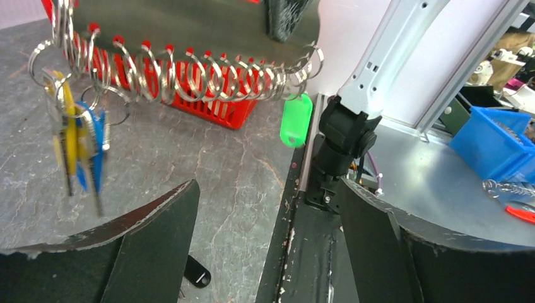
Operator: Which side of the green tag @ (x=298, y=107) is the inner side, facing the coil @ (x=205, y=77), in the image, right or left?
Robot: left
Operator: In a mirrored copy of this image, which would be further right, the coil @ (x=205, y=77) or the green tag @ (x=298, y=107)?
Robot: the coil
